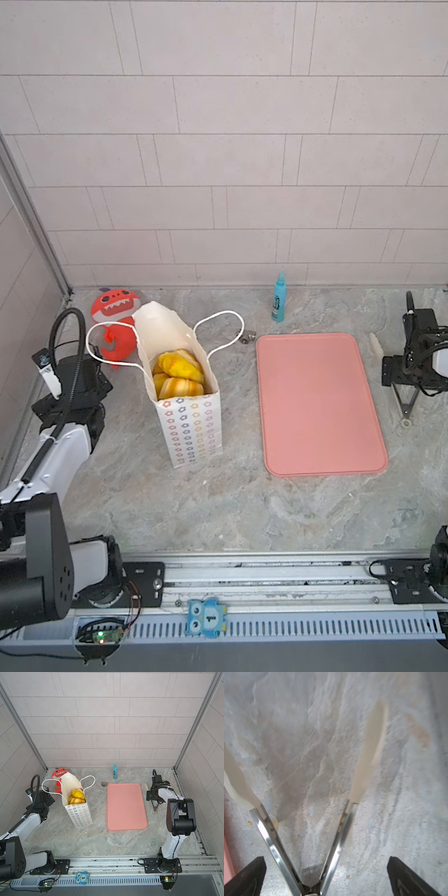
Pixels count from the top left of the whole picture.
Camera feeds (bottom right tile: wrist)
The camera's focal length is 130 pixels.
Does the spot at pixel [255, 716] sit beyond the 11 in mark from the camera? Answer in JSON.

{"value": false}

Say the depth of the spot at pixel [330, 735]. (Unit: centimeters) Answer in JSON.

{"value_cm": 17.0}

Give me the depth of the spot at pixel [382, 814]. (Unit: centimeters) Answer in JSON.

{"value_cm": 17.9}

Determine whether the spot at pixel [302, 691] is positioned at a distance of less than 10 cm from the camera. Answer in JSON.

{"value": false}

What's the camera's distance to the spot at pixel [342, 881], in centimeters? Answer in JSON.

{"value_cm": 15.9}

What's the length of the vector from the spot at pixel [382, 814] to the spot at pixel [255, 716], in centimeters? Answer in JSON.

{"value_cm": 20.1}

